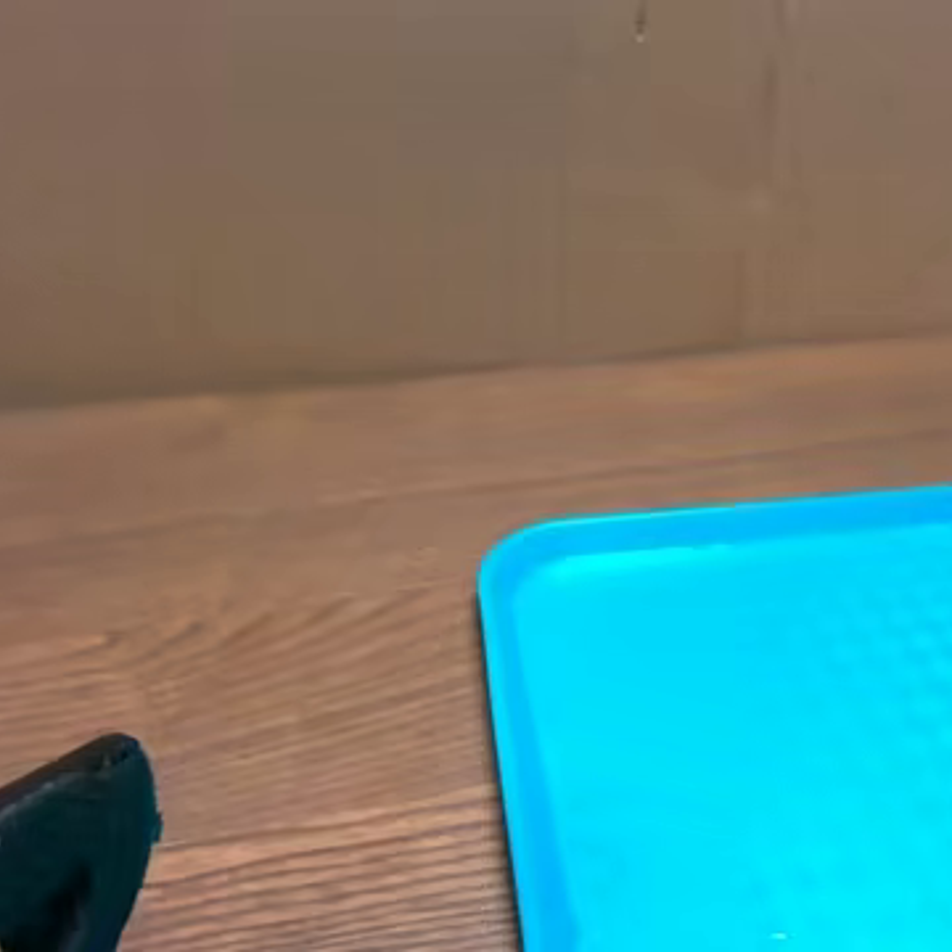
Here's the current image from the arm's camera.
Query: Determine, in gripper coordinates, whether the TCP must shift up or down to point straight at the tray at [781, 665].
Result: down
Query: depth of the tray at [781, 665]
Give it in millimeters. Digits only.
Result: 355
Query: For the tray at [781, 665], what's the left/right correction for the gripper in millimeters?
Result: 88 right
